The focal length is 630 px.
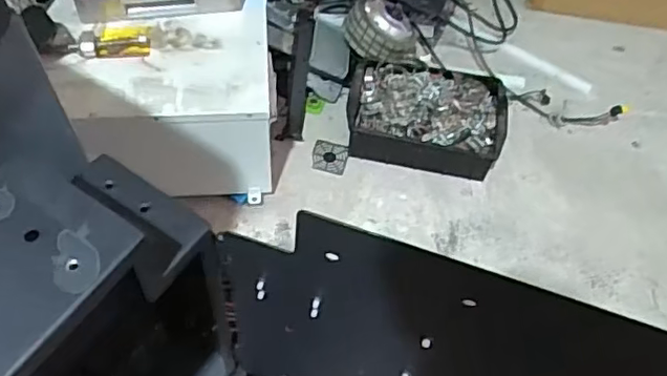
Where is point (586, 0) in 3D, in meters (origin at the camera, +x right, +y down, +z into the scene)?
(0.450, -0.333, 1.162)

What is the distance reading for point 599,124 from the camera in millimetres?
1049

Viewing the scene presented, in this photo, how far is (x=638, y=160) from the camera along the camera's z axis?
3.395 ft

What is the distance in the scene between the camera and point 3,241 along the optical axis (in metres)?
0.263

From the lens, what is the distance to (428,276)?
303mm

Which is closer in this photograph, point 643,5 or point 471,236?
point 471,236

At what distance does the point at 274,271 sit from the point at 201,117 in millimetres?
509

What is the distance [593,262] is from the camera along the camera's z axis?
3.203ft

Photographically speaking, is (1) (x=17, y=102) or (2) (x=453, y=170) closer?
(1) (x=17, y=102)

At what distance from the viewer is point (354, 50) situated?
1.081 metres

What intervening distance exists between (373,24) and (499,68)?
0.246 m

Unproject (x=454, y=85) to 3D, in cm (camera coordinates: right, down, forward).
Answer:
(19.4, -16.4, 102.8)

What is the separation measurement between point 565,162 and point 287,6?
0.548 metres

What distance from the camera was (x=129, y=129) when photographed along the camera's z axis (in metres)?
0.817

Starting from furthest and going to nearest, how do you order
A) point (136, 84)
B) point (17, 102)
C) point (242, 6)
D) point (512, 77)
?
point (512, 77) > point (242, 6) > point (136, 84) > point (17, 102)

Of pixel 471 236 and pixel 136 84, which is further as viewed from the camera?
pixel 471 236

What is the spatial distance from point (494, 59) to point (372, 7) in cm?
23.9

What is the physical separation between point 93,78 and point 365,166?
16.95 inches

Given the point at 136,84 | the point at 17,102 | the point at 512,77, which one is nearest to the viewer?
the point at 17,102

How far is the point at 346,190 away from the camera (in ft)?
3.282

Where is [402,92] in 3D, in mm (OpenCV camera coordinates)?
(110, -152, 1024)

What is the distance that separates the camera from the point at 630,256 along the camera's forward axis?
3.152 feet

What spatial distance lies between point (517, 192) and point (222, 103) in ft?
1.585
